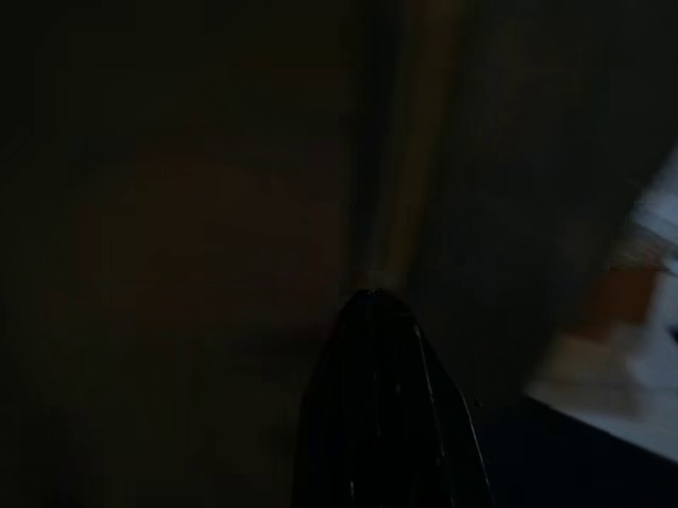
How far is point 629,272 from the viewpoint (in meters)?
0.827

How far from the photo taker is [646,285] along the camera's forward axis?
2.737 feet

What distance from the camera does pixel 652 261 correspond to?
81.6cm

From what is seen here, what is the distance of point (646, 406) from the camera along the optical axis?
942 millimetres

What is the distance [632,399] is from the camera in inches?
37.48

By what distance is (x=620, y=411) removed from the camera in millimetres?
927
